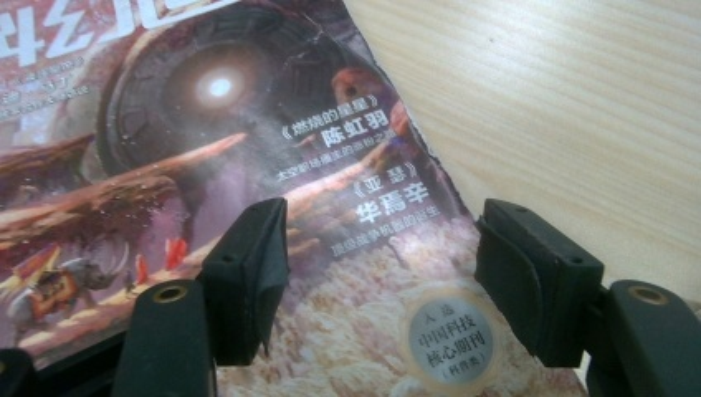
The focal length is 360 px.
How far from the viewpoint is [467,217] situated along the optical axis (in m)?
0.127

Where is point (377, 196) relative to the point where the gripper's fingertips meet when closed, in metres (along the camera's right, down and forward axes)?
(0.001, -0.007, 0.015)

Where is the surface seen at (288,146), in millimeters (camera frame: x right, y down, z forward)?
(-24, -20, 138)

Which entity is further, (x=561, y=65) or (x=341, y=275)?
(x=561, y=65)

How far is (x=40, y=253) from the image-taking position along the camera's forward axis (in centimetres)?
12.3

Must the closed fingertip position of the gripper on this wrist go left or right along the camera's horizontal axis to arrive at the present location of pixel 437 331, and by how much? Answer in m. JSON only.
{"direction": "right", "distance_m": 0.019}

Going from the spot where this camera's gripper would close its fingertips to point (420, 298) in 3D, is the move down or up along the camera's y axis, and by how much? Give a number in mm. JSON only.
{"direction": "down", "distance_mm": 26}

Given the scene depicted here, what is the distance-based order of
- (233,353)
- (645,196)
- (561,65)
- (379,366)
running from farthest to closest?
1. (561,65)
2. (645,196)
3. (379,366)
4. (233,353)

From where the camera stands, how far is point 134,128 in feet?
0.466

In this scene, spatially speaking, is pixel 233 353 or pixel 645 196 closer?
pixel 233 353

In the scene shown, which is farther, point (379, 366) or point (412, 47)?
point (412, 47)

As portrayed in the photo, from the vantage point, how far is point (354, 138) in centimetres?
13.9

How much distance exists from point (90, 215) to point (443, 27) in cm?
16.8

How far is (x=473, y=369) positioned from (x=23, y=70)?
21.4 cm

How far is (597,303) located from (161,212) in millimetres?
131

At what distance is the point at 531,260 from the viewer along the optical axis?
7.3 cm

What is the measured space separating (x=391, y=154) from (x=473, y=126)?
1.49 inches

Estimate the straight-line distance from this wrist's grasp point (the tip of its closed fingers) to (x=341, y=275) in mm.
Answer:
24

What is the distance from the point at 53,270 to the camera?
12.1 cm

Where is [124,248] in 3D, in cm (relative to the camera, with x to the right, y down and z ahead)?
(-7.8, 1.8, 12.4)

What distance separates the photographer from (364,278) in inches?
4.71

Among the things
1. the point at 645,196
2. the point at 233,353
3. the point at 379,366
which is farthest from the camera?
the point at 645,196

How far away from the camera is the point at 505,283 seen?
0.268 feet

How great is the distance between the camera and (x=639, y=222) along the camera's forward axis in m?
0.127

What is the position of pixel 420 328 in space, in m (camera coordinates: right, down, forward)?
(0.022, 0.041, 0.114)

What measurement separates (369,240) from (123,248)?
8.6cm

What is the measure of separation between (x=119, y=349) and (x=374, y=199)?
8.7cm
